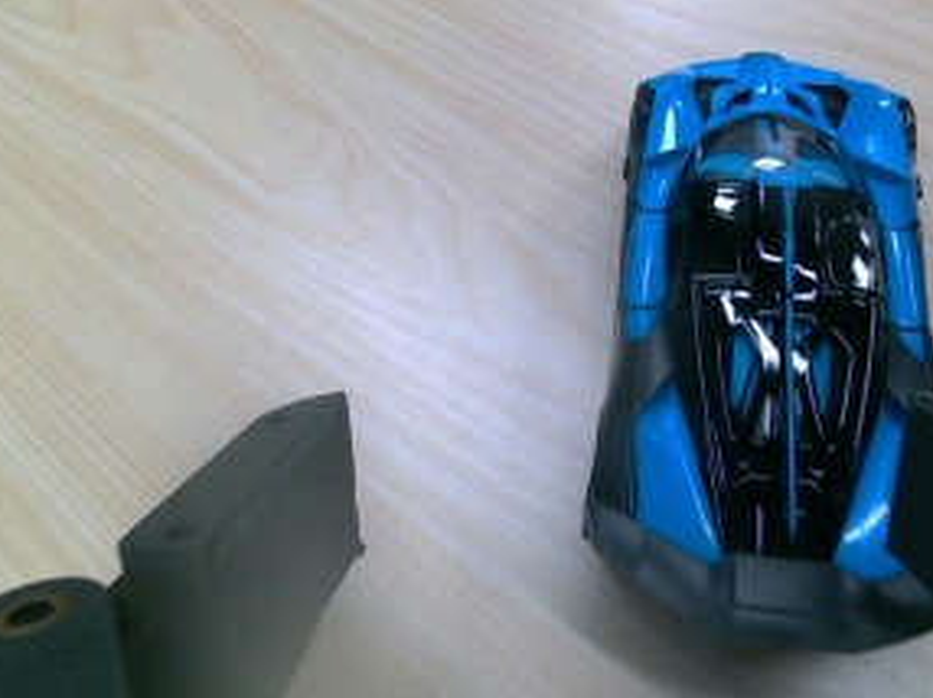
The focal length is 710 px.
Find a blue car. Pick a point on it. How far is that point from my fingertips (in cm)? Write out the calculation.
Where the fingertips would meet: pixel (619, 428), depth ≈ 11.2 cm
Blue car: pixel (774, 350), depth ≈ 13.2 cm
Forward = object depth - fingertip depth = 13.2 - 11.2 = 2.0 cm
Right of the fingertips ≈ 3.0 cm
Down from the fingertips ≈ -1.3 cm
Distance = √(forward² + right² + down²) = √(2.0² + 3.0² + (-1.3)²) = 3.8 cm
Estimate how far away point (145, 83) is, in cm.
22.0
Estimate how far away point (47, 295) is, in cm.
18.6
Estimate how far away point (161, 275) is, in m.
0.187
